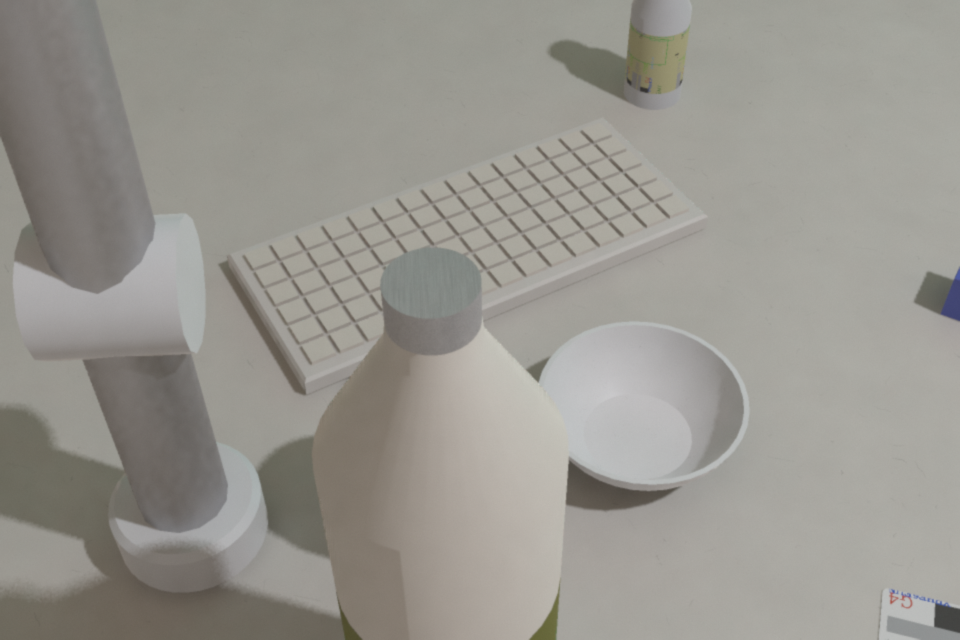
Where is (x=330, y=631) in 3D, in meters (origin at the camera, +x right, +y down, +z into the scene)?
(-0.078, 0.162, 0.618)

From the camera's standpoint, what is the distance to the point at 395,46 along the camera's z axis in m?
0.986

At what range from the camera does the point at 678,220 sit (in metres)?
0.813

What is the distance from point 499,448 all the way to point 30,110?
0.211 meters

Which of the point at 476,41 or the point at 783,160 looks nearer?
the point at 783,160

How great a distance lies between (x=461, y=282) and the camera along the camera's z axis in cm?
35.2

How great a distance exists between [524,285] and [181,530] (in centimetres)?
27.3

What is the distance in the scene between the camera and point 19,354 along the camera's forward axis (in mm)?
754

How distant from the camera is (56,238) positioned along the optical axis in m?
0.473

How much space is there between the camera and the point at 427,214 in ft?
2.677

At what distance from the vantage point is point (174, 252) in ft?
1.626

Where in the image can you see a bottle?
(442, 472)

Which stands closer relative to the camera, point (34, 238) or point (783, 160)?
point (34, 238)

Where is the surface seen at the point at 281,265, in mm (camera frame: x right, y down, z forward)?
(-131, -36, 787)

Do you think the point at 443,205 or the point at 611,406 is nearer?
the point at 611,406

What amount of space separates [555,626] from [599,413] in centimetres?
24.8

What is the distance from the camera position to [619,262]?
801 millimetres

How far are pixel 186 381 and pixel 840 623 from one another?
0.354m
